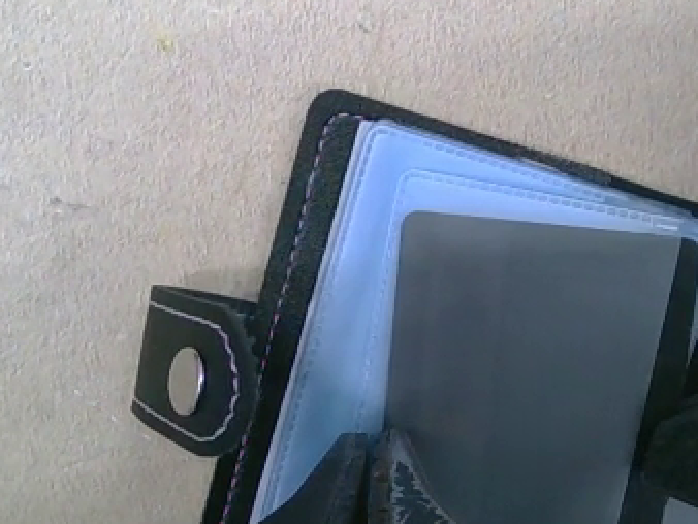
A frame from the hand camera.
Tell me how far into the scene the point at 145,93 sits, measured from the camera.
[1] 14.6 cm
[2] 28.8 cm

1

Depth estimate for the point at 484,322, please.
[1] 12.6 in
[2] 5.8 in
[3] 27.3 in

2

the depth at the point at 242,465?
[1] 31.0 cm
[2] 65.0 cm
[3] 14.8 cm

3

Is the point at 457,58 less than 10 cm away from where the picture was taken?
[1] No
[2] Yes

1

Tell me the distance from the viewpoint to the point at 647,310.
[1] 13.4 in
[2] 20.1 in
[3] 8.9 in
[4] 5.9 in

4

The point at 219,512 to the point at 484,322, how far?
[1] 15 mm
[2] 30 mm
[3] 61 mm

3

